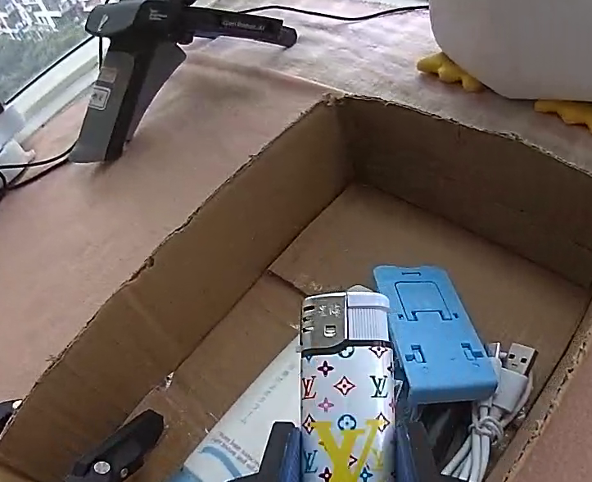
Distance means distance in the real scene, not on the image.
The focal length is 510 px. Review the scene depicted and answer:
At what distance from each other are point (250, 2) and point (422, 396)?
1.674 ft

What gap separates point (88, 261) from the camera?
1.089 feet

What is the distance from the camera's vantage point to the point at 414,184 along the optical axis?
0.873ft

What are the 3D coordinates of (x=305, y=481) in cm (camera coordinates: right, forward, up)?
(0.1, 10.3, -5.3)

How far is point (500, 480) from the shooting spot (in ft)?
0.411

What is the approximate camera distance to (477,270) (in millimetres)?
238

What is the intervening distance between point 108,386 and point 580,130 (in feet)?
1.045

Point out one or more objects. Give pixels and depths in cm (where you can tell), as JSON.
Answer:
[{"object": "white cable", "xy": [495, 402]}, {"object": "blue stand", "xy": [430, 340], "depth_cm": 19.3}]

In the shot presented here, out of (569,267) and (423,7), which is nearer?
(569,267)

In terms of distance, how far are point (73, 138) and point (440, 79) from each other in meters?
0.338

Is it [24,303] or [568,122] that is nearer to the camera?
[568,122]

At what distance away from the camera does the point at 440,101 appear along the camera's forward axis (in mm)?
341

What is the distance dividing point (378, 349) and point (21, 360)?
0.273 metres

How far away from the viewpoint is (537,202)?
213 mm

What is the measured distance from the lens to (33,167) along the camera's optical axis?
0.444 m

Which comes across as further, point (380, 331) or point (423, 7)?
point (423, 7)

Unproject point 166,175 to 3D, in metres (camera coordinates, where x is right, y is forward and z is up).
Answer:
(-0.096, 0.365, 0.050)

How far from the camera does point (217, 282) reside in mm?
253
